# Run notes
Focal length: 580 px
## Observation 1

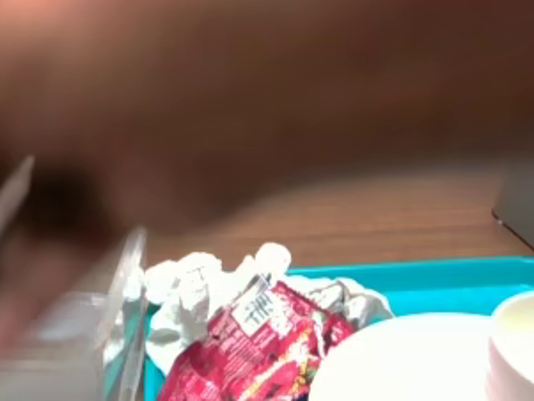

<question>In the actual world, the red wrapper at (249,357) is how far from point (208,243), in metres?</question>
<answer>~0.167 m.</answer>
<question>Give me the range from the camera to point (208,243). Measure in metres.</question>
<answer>~0.475 m.</answer>
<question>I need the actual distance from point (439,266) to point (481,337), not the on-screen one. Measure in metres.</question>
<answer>~0.077 m.</answer>
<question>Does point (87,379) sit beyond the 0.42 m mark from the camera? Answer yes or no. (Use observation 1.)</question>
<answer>No.</answer>
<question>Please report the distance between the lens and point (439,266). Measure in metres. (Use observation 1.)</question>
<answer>~0.429 m.</answer>
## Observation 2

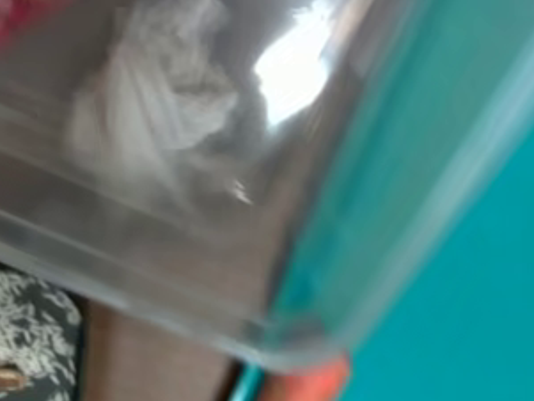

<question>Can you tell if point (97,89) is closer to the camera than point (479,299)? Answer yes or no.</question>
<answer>Yes.</answer>
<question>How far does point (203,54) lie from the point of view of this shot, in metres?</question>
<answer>~0.220 m.</answer>
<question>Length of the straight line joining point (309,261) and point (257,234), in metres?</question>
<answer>~0.024 m.</answer>
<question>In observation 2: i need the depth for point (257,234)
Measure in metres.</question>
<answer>~0.244 m.</answer>
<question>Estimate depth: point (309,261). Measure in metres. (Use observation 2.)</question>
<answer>~0.246 m.</answer>
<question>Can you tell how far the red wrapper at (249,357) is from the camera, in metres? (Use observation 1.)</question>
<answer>~0.321 m.</answer>
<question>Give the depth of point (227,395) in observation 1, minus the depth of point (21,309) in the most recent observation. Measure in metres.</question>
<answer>0.059 m.</answer>
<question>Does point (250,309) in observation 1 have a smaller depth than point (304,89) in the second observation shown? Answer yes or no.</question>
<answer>No.</answer>
